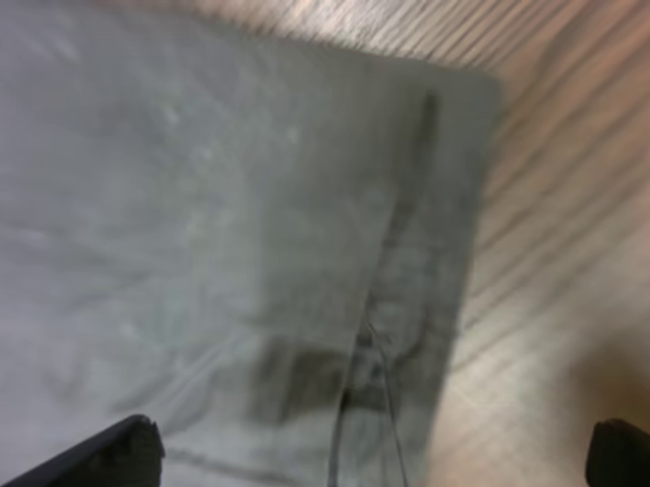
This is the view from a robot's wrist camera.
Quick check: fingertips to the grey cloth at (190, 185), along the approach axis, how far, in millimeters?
about 98mm

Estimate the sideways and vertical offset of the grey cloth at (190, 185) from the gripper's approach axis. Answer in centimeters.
left 6.6cm / up 2.5cm

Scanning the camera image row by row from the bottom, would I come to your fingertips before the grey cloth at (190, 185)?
yes

